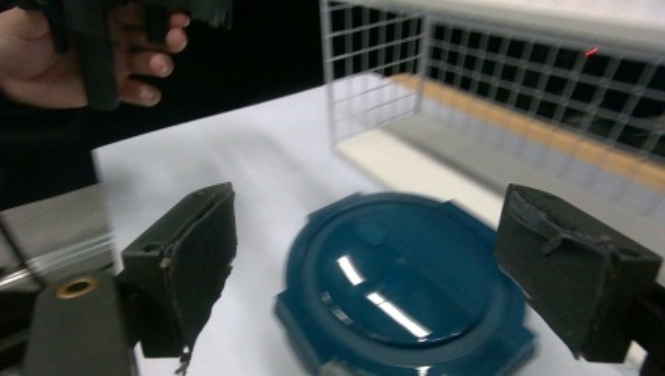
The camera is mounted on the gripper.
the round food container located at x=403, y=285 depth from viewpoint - 20.1 centimeters
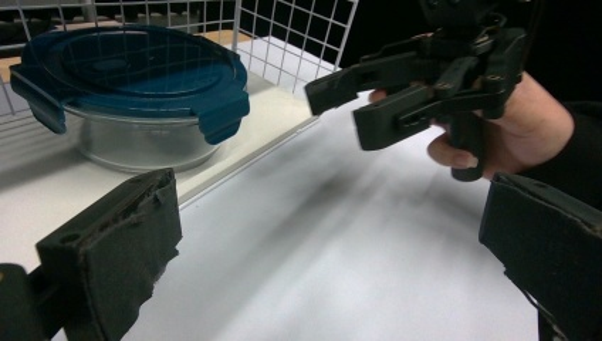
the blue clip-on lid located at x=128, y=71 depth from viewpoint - 21.9 centimeters
